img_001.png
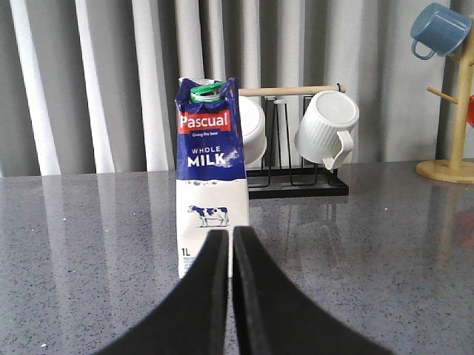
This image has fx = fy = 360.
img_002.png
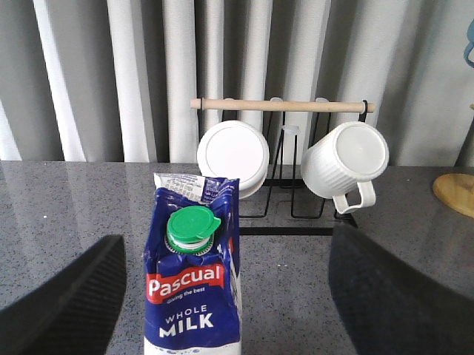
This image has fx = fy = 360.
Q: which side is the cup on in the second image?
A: right
